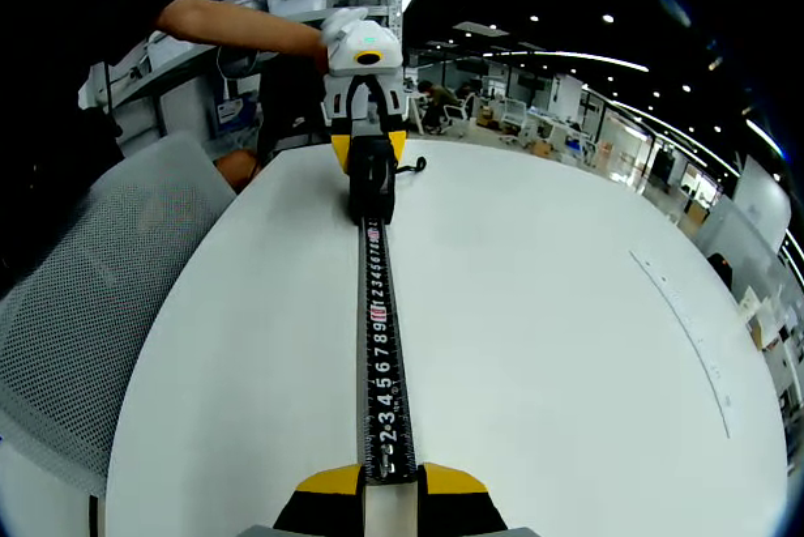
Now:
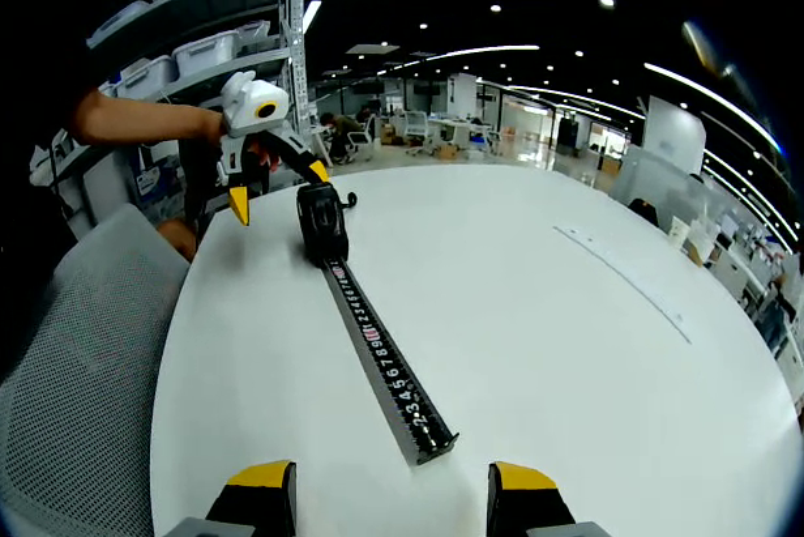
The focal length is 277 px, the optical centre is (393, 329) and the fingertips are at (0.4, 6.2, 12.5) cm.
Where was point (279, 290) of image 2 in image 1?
[308, 242]
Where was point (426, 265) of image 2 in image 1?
[474, 252]
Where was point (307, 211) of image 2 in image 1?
[355, 162]
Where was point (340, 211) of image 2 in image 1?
[392, 169]
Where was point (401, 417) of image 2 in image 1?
[366, 424]
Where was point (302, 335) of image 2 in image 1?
[309, 296]
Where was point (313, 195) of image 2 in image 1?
[368, 147]
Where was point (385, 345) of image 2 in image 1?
[388, 331]
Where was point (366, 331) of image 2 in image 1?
[373, 308]
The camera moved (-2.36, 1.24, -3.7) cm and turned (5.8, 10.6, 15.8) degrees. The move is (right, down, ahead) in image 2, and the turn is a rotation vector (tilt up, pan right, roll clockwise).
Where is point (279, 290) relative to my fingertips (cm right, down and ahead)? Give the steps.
Match in image 1: (308, 242)
Lens distortion: small
Without the rotation = (308, 242) rotated by (-5.8, -10.6, -15.8) degrees = (233, 301)
Disparity in x = 233 - 279 = -46 px
Pixels from centre = 233 - 393 = -160 px
Depth = (focal length * move right - pixels from centre * move ahead) / disparity = (277 * (-2.36) - (-160) * (-3.7)) / (-46) = (-653.72 - 592) / (-46) = -1245.72 / (-46) = 27.1 cm
Right of the camera ~ -11.9 cm
Down from the camera ~ -4.0 cm
From the fingertips = (right, down, depth) - fingertips = (-11.9, -4.0, 27.1) - (0.4, 6.2, 12.5) = (-12.3, -10.2, 14.6) cm
Between the fingers? no
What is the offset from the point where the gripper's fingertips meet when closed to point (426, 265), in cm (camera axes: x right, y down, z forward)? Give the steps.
Match in image 1: (474, 252)
Lens distortion: too large to triangulate
Depth by eye ~ 29.4 cm
Right of the camera = (x - centre x) * depth / focal length = (426 - 393) * 29.4 / 277 = 3.5 cm
Down from the camera = (y - centre y) * depth / focal length = (265 - 329) * 29.4 / 277 = -6.8 cm
From the fingertips = (right, down, depth) - fingertips = (3.5, -6.8, 29.4) - (0.4, 6.2, 12.5) = (3.1, -13.0, 16.9) cm
Between the fingers? no
